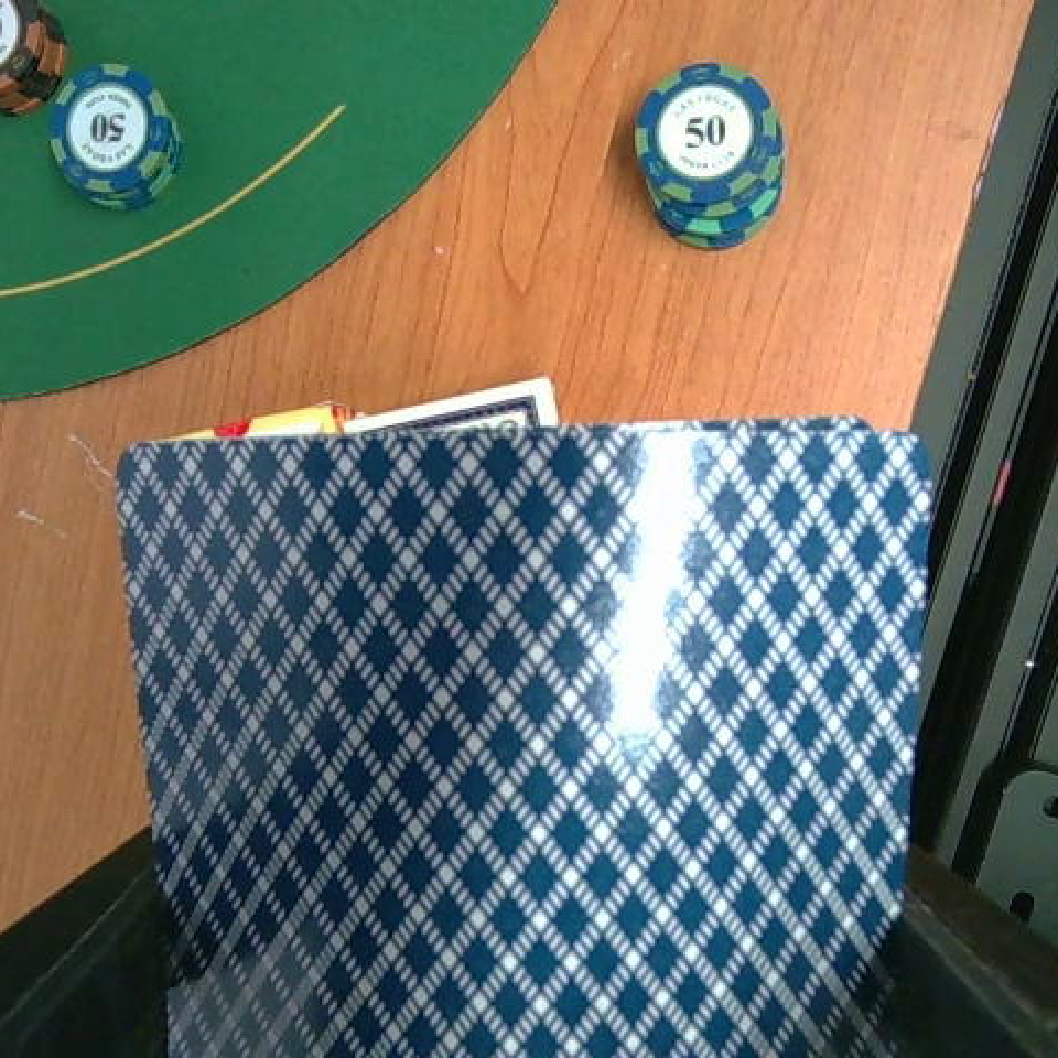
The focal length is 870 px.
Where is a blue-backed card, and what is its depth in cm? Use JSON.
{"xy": [523, 730], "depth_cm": 5.9}
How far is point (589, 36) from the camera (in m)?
0.266
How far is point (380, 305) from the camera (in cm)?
27.8
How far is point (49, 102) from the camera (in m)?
0.288
